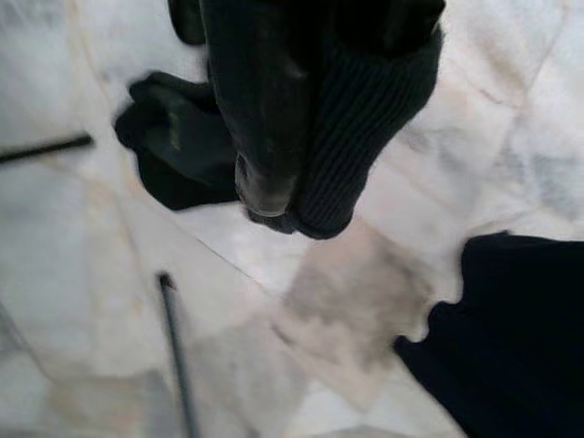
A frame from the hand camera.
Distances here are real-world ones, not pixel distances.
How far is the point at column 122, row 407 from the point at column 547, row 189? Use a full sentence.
A straight line from the point at column 122, row 407 to the point at column 547, row 189 would be 970 millimeters long.

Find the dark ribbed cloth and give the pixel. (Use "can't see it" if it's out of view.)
column 364, row 127

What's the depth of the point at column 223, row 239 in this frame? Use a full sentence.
The point at column 223, row 239 lies at roughly 643 millimeters from the camera.

